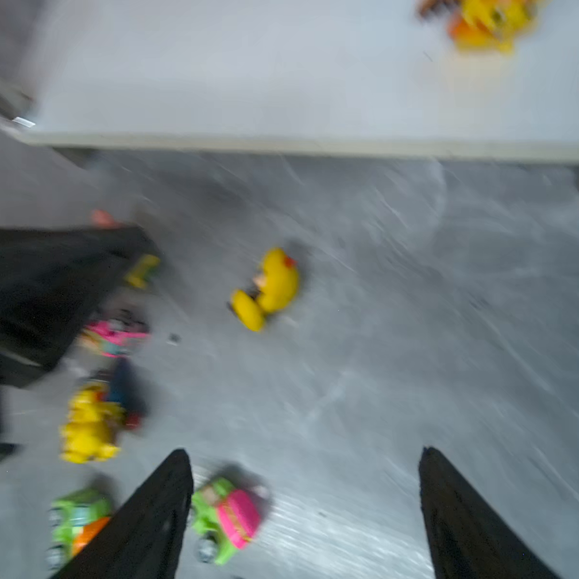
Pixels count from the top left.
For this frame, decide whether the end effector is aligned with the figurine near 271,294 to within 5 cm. Yes
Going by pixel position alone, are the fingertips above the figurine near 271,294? No
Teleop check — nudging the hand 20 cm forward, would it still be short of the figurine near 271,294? No
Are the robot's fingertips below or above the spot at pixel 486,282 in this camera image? Below
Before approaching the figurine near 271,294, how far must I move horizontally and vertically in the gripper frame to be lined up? 2.1 cm to the left, 2.6 cm down
